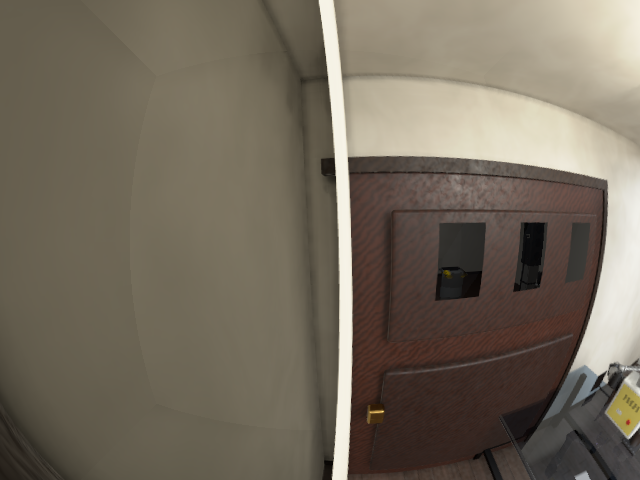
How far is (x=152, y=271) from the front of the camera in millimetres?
230

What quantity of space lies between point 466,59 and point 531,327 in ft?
5.134

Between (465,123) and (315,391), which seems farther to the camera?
(315,391)

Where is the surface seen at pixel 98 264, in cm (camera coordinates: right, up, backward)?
(-20.2, -2.2, -15.5)

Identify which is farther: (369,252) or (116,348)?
(369,252)

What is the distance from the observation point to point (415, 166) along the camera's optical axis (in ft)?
3.254

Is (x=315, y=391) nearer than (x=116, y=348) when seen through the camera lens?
No

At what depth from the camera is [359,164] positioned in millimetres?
1023

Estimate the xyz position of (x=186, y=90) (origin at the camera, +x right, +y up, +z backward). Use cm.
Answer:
(-19.4, 21.7, -26.8)

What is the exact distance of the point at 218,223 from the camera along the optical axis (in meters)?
0.388

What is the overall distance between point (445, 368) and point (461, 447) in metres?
1.057

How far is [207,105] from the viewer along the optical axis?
32.9cm

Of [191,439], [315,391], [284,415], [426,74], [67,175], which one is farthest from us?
[315,391]

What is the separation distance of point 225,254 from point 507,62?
4.530 feet

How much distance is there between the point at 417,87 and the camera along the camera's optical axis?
1.033 m

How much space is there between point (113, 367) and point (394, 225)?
3.358 ft

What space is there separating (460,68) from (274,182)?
108.8cm

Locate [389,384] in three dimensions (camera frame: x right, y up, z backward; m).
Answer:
(0.387, -0.805, -1.147)

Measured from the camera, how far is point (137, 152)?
0.200 metres

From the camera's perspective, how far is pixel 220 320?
37.5cm

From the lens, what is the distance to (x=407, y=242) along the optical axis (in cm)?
101.4

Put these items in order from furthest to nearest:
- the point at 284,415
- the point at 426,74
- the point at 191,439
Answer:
the point at 426,74, the point at 284,415, the point at 191,439

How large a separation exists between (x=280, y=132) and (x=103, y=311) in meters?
0.747
